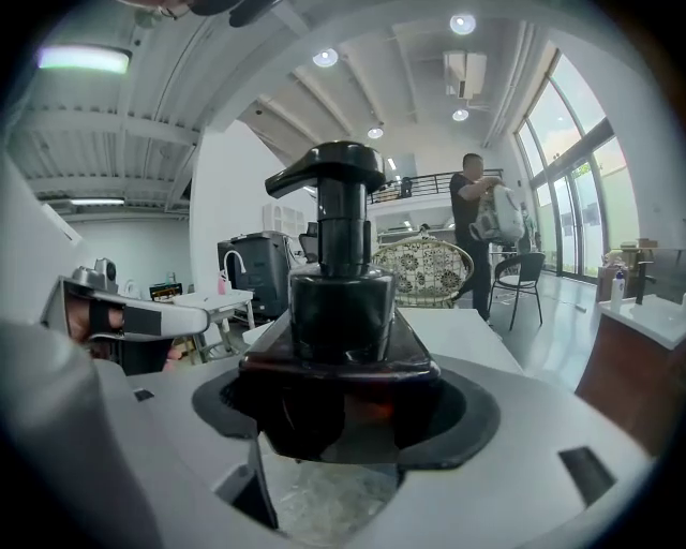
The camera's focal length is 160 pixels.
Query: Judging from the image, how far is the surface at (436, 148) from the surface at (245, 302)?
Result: The straight-line distance between the surface at (436, 148) and the surface at (245, 302) is 6.481 m.
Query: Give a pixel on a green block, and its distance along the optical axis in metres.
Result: This photo doesn't show any green block.
